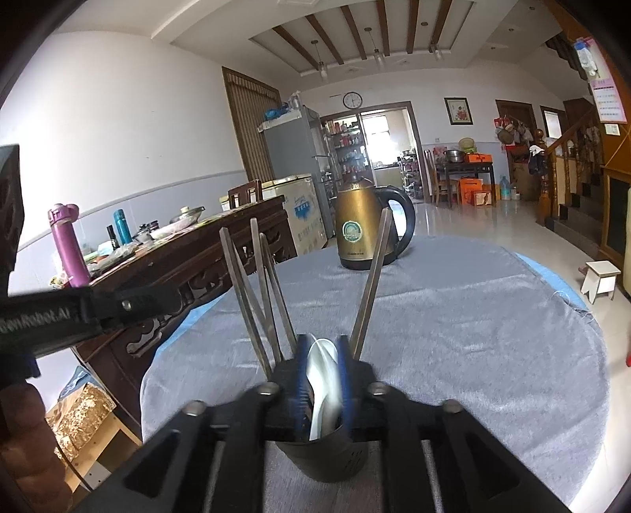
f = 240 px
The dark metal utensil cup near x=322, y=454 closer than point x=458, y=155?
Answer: yes
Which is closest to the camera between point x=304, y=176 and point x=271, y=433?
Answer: Going with point x=271, y=433.
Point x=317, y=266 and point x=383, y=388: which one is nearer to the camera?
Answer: Looks like point x=383, y=388.
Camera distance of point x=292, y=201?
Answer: About 2.07m from the camera.
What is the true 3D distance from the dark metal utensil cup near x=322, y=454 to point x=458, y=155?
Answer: The distance is about 4.19m.
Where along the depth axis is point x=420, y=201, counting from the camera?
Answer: The camera is 4.29m from point x=420, y=201.
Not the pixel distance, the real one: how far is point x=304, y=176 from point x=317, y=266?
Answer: Approximately 2.04m.
